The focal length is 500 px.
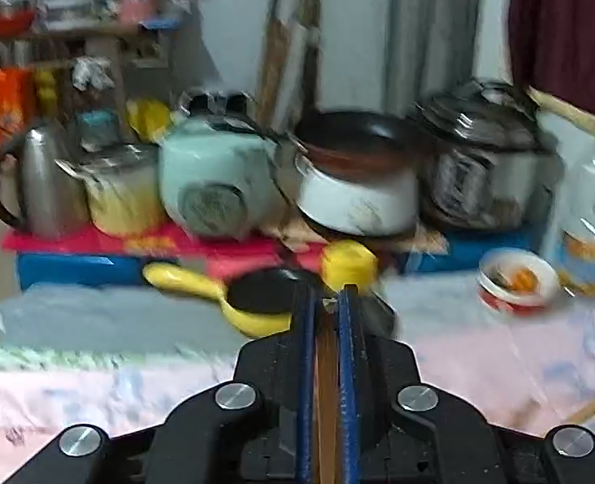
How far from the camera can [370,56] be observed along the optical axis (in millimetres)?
2119

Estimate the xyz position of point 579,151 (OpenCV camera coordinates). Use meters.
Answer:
(0.553, -0.163, 0.857)

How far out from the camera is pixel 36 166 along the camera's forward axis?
0.860 meters

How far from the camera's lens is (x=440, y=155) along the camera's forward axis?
2.928 ft

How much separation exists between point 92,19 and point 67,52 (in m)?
0.174

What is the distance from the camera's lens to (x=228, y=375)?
1.921 ft

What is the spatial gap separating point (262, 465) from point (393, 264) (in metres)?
0.857

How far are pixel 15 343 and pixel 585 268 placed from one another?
0.864 metres

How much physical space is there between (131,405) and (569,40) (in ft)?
3.183

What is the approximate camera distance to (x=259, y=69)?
229.3 centimetres

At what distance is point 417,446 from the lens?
7.5cm

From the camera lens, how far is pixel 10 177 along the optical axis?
903mm

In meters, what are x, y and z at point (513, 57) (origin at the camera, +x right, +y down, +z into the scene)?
(0.459, -0.384, 0.940)

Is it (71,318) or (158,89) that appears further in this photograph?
(158,89)

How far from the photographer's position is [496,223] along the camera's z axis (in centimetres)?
91.1

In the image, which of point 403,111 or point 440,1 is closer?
point 440,1

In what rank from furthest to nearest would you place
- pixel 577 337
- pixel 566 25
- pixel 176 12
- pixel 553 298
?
1. pixel 176 12
2. pixel 566 25
3. pixel 553 298
4. pixel 577 337

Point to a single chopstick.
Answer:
(325, 434)
